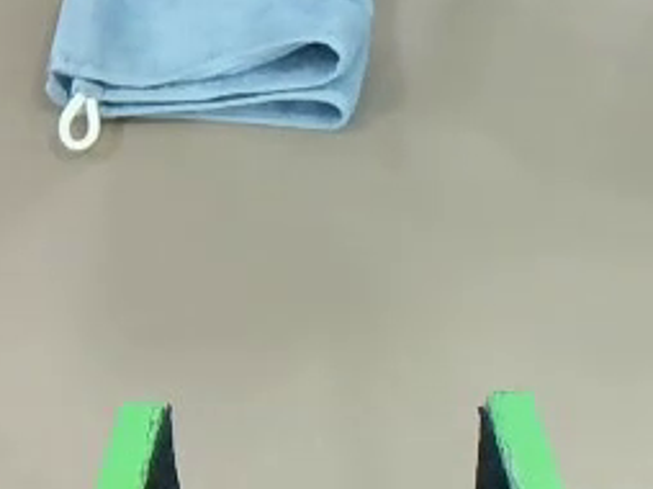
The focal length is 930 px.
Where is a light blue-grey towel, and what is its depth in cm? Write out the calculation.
Pixel: (183, 24)
Opposite edges: (65, 1), (368, 20)
Apparent size = sqrt((368 - 65)^2 + (20 - 1)^2) = 304 px
Actual size: about 17.9 cm
Distance = focal length * actual size / apparent size = 930 * 17.9 / 304 = 54.8 cm
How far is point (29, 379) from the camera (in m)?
0.42
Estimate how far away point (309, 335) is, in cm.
44.3
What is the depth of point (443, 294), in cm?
45.7
